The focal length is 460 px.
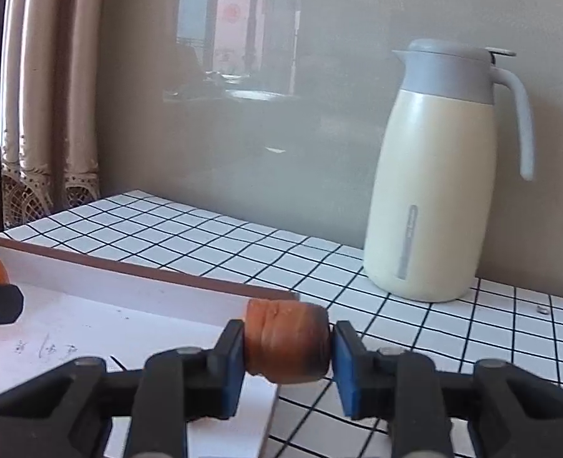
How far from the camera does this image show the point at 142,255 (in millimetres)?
537

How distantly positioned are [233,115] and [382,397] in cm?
63.1

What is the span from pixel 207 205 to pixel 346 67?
311 millimetres

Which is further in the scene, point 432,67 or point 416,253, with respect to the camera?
point 416,253

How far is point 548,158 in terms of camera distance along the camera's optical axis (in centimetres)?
49.5

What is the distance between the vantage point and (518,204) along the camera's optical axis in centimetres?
52.6

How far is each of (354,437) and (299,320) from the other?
0.653 ft

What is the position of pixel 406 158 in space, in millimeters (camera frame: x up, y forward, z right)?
(71, 452, 125)

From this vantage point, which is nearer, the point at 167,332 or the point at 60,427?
the point at 60,427

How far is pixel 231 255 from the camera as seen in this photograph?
0.559m

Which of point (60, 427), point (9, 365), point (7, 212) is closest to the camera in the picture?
point (60, 427)

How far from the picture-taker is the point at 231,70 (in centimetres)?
66.7

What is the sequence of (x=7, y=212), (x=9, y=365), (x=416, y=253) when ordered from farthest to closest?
(x=7, y=212) → (x=416, y=253) → (x=9, y=365)

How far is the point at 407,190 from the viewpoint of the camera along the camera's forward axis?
45.5 centimetres

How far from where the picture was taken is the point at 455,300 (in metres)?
0.486

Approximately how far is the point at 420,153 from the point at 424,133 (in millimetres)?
20

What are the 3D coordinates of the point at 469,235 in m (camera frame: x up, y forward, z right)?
(-0.007, 0.457, 0.195)

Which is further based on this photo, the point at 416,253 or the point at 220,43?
the point at 220,43

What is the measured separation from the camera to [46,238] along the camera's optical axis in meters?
0.548

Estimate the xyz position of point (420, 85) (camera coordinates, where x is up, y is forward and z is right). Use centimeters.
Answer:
(14.3, 43.7, 13.9)

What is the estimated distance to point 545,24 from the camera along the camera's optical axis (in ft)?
1.493

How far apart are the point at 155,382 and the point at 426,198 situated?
0.403 meters

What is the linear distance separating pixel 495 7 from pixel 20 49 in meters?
0.734
